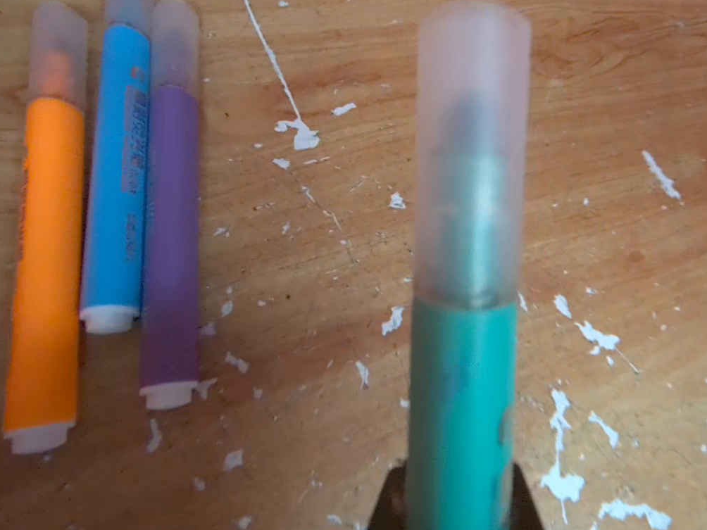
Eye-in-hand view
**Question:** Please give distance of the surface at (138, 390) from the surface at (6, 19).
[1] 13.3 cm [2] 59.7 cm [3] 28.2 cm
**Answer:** 1

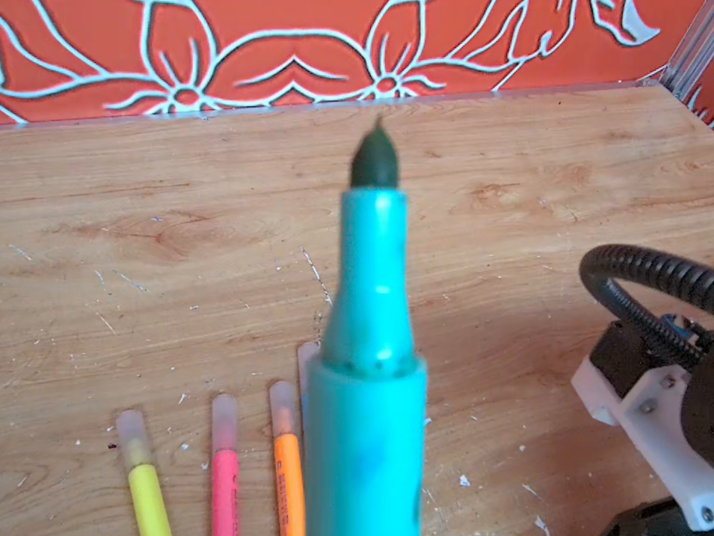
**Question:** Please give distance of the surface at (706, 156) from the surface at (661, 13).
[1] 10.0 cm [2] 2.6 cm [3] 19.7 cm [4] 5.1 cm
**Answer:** 3

